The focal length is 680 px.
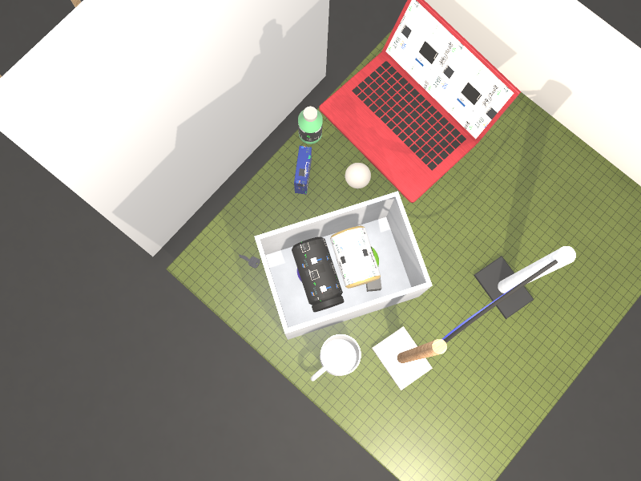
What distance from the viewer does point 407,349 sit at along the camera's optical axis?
1.45 meters

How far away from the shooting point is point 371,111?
1.56 metres

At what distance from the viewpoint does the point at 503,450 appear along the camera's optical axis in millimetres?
1422

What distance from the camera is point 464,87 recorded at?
1.48 m

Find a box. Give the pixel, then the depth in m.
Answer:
[303, 170], 1.460 m

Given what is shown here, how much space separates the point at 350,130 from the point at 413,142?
14.7 cm

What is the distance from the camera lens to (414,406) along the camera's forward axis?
1438 mm

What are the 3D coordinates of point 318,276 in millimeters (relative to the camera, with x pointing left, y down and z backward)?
(4, 71, -1352)

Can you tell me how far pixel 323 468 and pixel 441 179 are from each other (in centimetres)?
108.9

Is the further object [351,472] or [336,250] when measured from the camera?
[351,472]

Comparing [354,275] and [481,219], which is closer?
[354,275]

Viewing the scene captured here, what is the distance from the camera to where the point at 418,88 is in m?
1.58

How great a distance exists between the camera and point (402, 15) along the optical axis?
1485mm

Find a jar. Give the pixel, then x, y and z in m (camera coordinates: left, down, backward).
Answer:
(317,273), at (0.006, 0.066, -1.353)

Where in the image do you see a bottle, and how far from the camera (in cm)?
[310, 125], 146.6 cm

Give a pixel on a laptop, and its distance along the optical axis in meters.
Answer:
[420, 101], 1.569 meters

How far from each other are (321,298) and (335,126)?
43.5cm

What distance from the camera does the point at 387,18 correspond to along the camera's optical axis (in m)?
2.49

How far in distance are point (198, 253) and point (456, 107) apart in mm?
662

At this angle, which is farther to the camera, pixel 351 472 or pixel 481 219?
pixel 351 472

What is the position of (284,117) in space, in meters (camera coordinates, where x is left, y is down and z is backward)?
(0.125, -0.432, -2.390)
